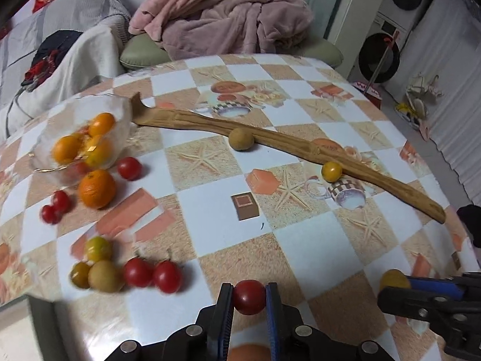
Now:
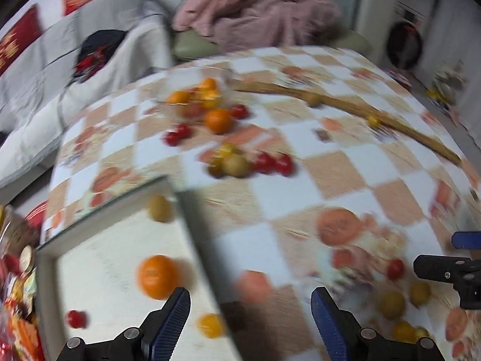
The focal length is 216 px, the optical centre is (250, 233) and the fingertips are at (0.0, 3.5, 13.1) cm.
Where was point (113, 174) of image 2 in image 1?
[6, 254]
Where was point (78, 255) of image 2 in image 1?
out of view
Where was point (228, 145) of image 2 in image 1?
[97, 239]
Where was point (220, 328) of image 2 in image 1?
out of view
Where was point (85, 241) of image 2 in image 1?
out of view
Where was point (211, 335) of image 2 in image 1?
out of view
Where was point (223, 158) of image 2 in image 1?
[88, 263]
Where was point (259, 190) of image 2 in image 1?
[134, 315]
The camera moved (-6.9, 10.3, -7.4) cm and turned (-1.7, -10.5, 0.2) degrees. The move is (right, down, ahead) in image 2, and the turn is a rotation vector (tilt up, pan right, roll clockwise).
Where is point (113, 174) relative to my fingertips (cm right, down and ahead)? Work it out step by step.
Same point in image 1: (6, 254)
Lens distortion: too large to triangulate
Depth by eye: about 24.8 cm
Right of the camera: about -19.0 cm
Down from the camera: about -8.3 cm
Offset = (right, down, depth) - fingertips = (-19.0, -8.3, 24.8) - (0.0, 3.5, 13.1) = (-19.0, -11.8, 11.7) cm
Would closing now pinch that exact spot? no
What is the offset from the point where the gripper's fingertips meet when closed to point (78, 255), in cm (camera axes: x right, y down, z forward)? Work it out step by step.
Same point in image 1: out of view, so can't triangulate
Depth by eye: about 20.0 cm
Right of the camera: about -20.8 cm
Down from the camera: about 2.7 cm
Offset = (right, down, depth) - fingertips = (-20.8, 2.7, 20.0) - (0.0, 3.5, 13.1) = (-20.8, -0.8, 6.9) cm
Would closing now pinch that exact spot? no
